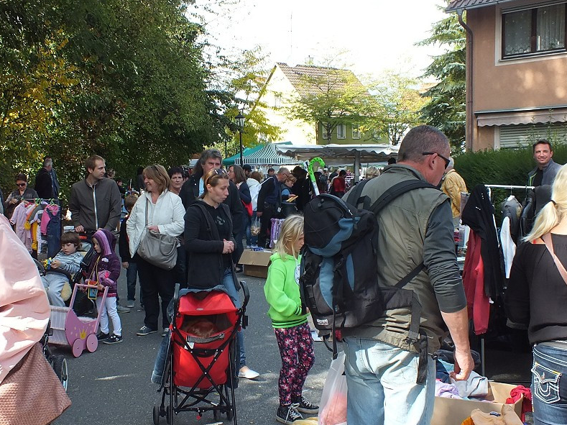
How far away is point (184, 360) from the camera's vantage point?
15.0 ft

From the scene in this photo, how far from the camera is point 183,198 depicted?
9.09 meters

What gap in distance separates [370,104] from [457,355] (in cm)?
4305

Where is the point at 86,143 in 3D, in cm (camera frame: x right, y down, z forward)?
(-751, -263, 2505)

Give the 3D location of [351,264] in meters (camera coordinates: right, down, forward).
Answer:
(0.32, 0.25, 3.13)

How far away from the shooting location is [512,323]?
3.50m

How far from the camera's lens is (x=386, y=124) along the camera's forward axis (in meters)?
47.4

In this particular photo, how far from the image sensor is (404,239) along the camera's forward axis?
3103 mm

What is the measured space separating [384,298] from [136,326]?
5776 millimetres

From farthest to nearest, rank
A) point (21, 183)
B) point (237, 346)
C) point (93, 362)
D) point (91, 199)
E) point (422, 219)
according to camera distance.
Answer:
point (21, 183) → point (91, 199) → point (93, 362) → point (237, 346) → point (422, 219)

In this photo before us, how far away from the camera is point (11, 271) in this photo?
2.23 meters

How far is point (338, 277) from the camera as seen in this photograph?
316 centimetres

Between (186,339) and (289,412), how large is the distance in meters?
1.04

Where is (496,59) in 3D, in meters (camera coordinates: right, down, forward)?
(5.85, -4.21, 18.89)

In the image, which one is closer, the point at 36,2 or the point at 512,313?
the point at 512,313

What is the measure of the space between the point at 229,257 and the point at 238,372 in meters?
1.09

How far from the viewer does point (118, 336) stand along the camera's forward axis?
754cm

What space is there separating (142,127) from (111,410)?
2214cm

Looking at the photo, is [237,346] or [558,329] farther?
[237,346]

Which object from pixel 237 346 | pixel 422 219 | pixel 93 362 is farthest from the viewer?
pixel 93 362

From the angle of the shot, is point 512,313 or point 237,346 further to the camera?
point 237,346

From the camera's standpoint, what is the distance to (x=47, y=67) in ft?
56.7

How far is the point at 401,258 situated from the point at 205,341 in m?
1.93
